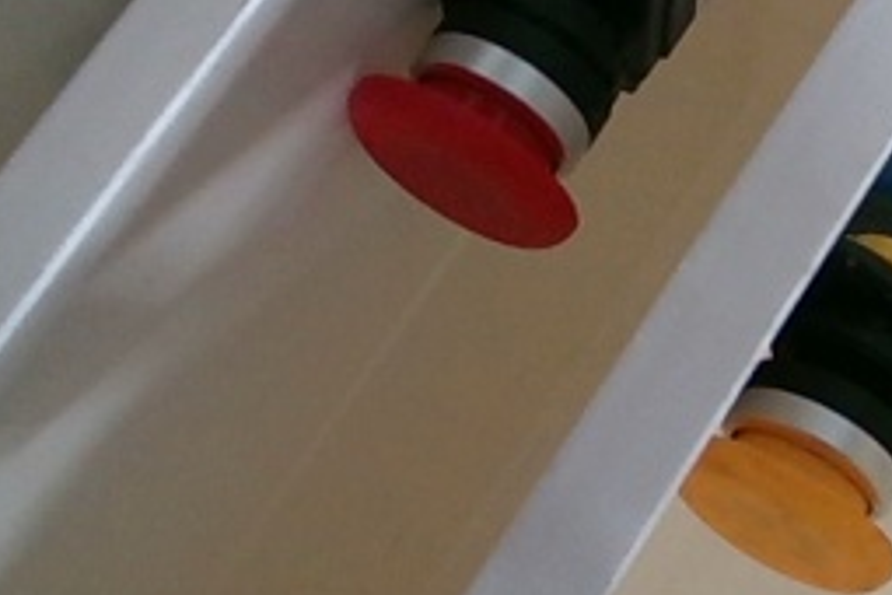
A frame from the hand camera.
> Cropping steadily from the left border, which object starts losing pixels first: the orange-capped button at (799,495) or the red-capped button at (470,152)?
the red-capped button
> If the image were wrongly displayed as its mirror image, which way would one look from the red-capped button at (470,152) to find the orange-capped button at (799,495), right or left?
left
> Cropping slivers off the image's upper edge, which object is lost sooner, the red-capped button at (470,152) or the orange-capped button at (799,495)?
the red-capped button
